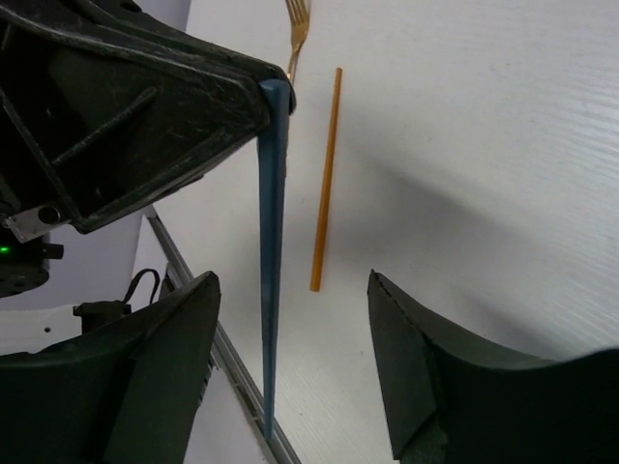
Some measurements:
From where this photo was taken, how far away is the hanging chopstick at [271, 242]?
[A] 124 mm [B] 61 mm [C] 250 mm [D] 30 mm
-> [A]
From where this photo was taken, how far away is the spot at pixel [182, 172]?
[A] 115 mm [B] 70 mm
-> [A]
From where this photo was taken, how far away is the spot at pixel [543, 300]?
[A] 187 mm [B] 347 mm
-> [A]
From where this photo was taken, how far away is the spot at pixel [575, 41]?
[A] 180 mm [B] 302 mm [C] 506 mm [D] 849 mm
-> [A]
